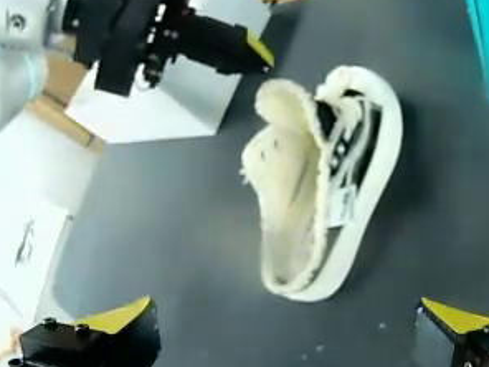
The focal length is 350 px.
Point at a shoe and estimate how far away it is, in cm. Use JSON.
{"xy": [329, 162], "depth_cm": 29.0}
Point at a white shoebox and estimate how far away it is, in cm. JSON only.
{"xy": [185, 106], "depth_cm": 48.8}
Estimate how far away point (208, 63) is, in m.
0.31
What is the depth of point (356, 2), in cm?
52.4
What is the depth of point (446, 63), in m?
0.38
